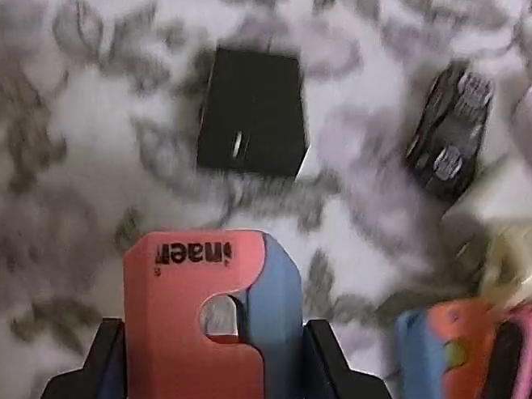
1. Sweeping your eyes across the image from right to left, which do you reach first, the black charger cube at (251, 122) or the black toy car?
the black toy car
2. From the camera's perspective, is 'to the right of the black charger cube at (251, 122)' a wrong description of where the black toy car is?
no
